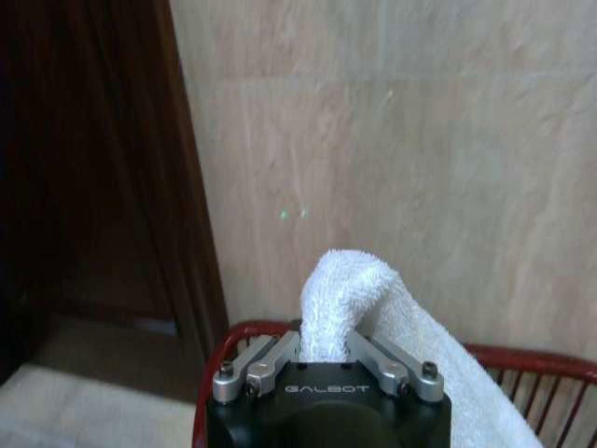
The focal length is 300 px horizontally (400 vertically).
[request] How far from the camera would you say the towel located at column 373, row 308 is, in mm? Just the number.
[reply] 169
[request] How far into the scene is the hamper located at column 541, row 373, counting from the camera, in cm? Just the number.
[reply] 28.9
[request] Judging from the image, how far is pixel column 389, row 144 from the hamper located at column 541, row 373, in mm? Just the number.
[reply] 221
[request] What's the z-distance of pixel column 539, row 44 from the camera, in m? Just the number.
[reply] 0.234
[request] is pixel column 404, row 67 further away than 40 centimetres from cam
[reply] No
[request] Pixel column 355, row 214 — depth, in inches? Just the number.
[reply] 13.0
